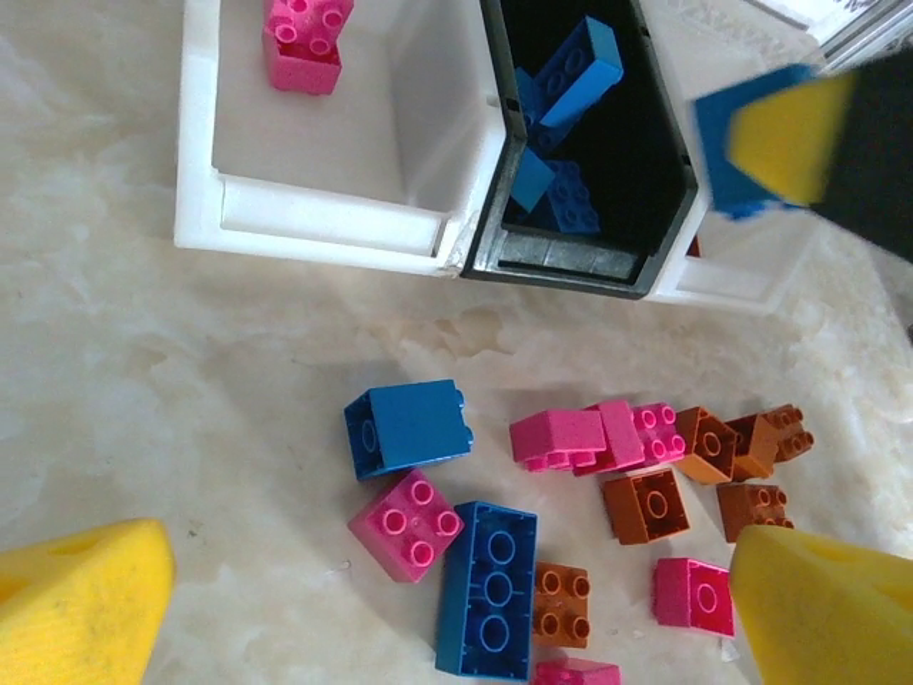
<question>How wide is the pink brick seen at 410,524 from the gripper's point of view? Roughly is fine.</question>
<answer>3 cm.</answer>
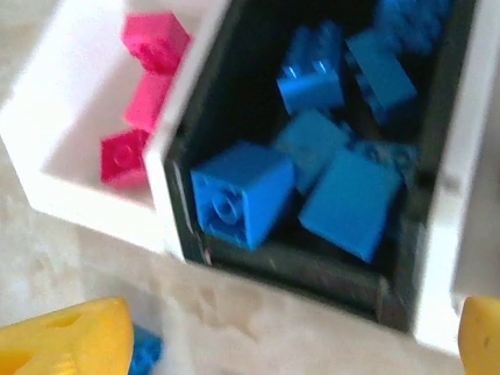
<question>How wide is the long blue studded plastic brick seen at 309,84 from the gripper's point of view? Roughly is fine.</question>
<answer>3 cm.</answer>
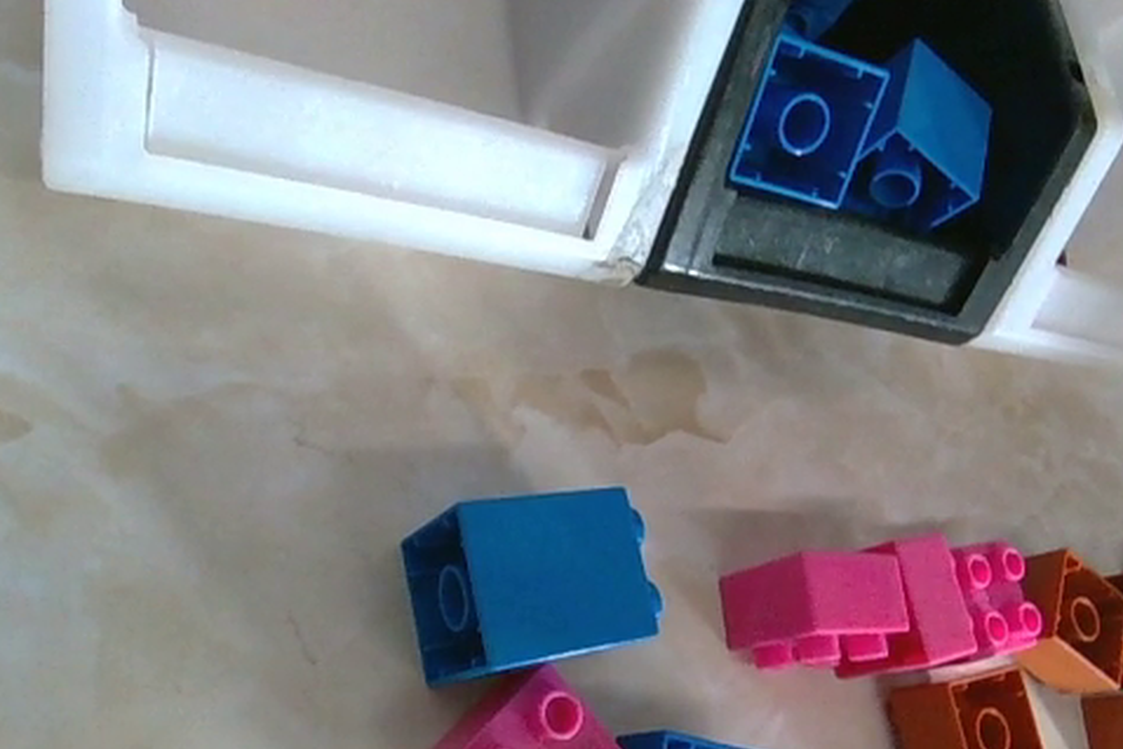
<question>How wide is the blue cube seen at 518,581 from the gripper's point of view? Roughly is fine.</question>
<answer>3 cm.</answer>
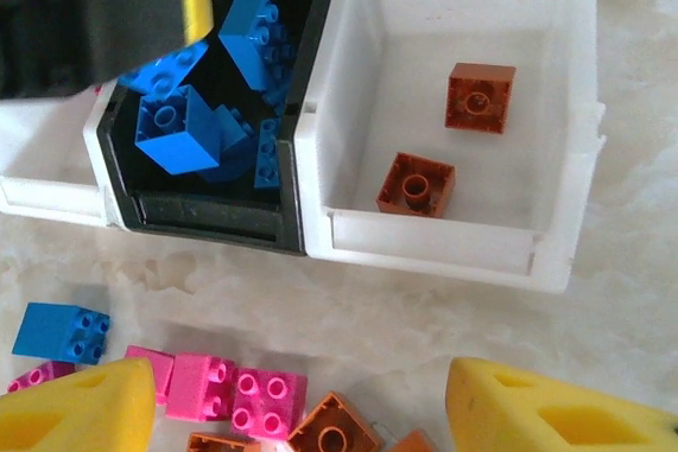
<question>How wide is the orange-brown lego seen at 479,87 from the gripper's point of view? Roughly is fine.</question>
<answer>3 cm.</answer>
